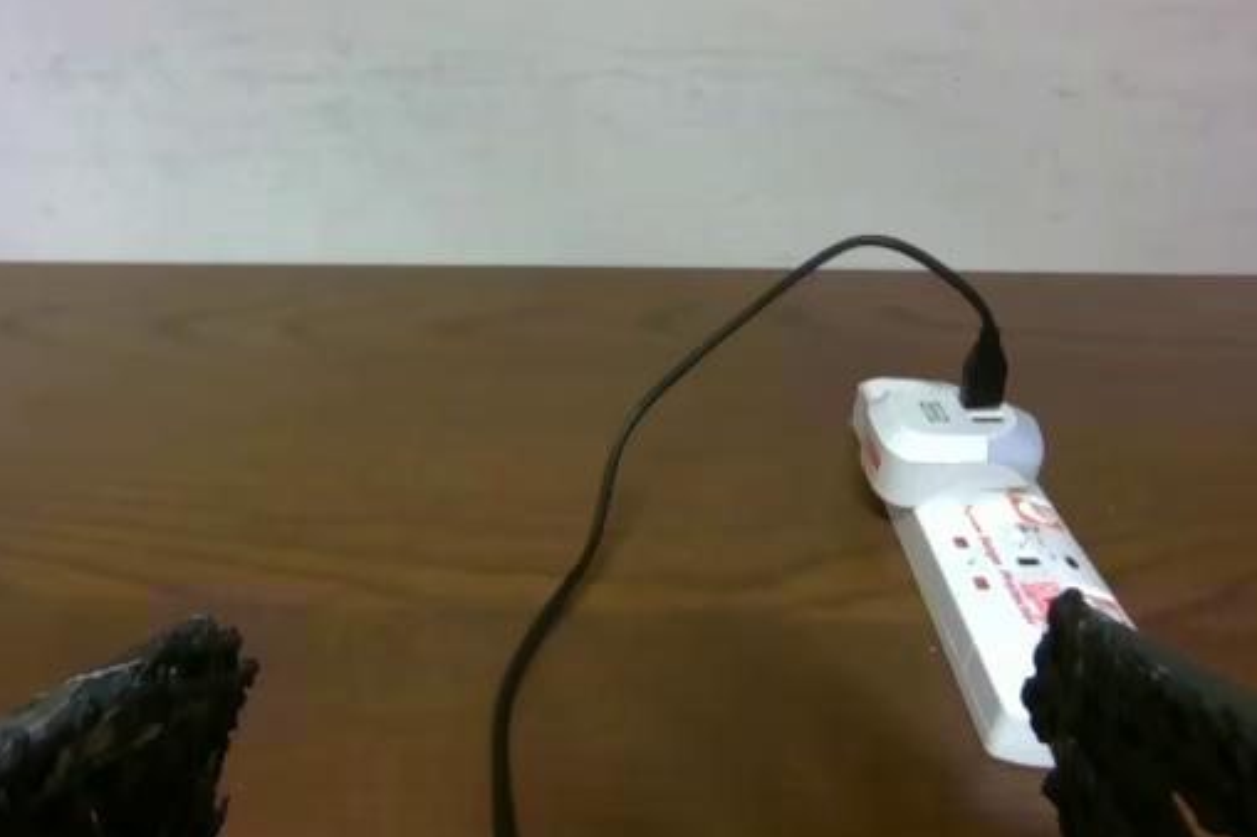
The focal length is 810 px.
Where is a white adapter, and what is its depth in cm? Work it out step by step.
Pixel: (951, 459)
Edges: (921, 588), (1064, 526)
Span in pixels = sqrt((1064 - 921)**2 + (588 - 526)**2) = 156 px
Real span ~ 6.0 cm
Distance from the camera = focal length * real span / span in pixels = 810 * 6.0 / 156 = 31.2 cm
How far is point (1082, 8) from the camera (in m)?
0.521
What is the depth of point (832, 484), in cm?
38.5
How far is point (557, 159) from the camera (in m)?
0.583
